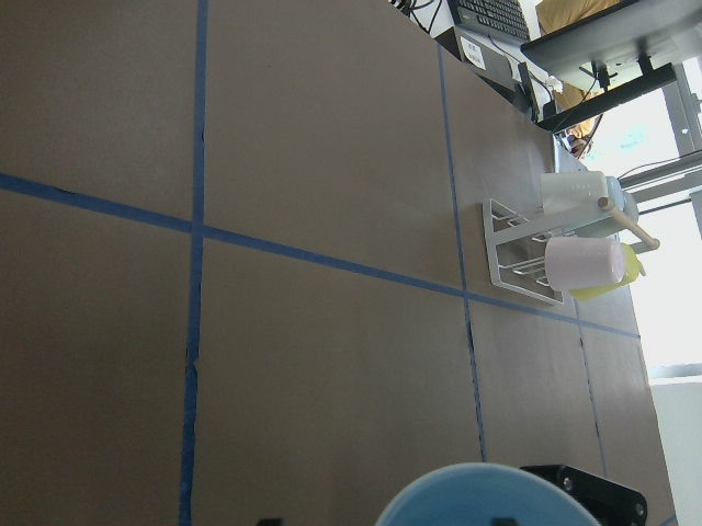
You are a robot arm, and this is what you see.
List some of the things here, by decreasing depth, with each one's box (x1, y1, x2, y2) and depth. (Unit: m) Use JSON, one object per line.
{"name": "black computer monitor", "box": [521, 0, 702, 90], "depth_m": 0.975}
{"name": "white dish rack", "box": [483, 197, 660, 305], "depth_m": 0.829}
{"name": "yellow cup", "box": [569, 243, 645, 301], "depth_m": 0.709}
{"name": "white cup", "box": [541, 171, 609, 215], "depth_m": 0.706}
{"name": "white cup", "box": [545, 237, 625, 291], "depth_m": 0.672}

